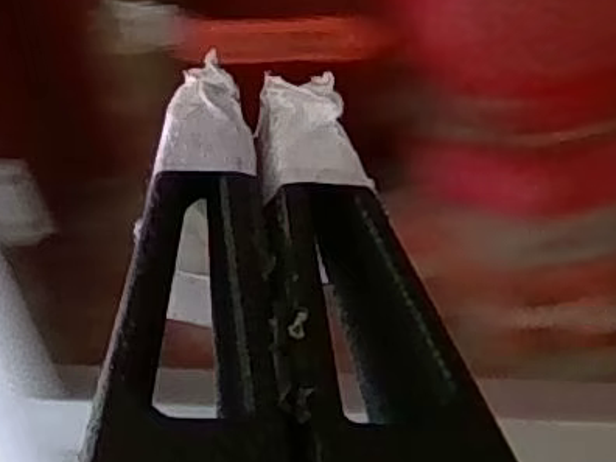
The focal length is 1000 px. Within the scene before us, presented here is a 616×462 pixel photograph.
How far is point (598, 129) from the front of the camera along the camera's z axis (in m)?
0.370

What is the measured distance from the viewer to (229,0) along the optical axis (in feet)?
1.433

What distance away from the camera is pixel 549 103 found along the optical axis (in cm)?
35.4

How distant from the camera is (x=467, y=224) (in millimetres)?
412

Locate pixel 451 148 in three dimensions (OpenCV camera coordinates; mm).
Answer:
(52, -31, 388)

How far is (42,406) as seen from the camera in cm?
43.5

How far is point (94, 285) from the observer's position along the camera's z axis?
44.8 cm

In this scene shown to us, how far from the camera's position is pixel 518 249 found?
0.404 metres

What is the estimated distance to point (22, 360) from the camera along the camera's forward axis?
0.417 metres

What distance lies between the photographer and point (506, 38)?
33.4 centimetres
